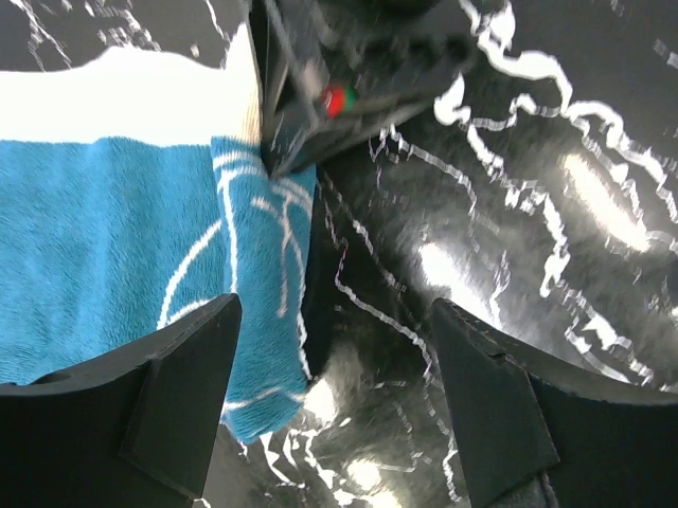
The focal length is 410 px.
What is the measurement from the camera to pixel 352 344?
8.68 inches

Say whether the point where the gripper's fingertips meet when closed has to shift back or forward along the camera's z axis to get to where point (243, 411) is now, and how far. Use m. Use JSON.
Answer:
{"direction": "forward", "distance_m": 0.021}

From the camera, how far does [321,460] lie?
0.220 meters

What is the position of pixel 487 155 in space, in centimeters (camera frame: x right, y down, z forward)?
(7.7, -5.4, 21.5)

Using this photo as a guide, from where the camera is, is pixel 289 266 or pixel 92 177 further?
pixel 92 177

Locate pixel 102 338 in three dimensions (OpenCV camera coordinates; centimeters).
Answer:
(-12.2, 4.1, 21.0)

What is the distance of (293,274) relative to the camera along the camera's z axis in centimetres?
19.8

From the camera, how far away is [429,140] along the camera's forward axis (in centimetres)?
21.9

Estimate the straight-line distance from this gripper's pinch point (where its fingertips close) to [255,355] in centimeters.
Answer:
5.0

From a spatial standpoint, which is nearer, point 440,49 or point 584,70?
point 440,49

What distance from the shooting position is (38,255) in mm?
221

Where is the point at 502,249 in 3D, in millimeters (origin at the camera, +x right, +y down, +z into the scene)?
(83, -4, 212)

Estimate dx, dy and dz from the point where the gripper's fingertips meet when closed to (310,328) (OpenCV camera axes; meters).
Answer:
(-0.014, 0.019, 0.075)

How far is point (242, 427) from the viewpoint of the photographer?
172mm

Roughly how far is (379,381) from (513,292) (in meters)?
0.083

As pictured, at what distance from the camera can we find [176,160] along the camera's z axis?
0.700ft

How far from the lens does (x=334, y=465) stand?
21.9 centimetres

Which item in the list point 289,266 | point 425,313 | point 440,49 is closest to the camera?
point 440,49

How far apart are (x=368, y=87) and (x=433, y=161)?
0.102 meters

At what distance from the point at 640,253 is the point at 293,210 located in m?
0.173

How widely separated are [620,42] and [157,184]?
0.816 feet

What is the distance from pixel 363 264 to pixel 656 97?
169mm

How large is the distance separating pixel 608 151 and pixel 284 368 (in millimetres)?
192

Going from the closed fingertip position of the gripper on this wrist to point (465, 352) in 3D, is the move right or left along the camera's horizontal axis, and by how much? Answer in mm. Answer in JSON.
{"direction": "right", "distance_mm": 37}

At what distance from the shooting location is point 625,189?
20.5 centimetres

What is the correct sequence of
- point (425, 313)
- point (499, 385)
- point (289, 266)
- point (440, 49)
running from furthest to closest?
1. point (425, 313)
2. point (289, 266)
3. point (440, 49)
4. point (499, 385)
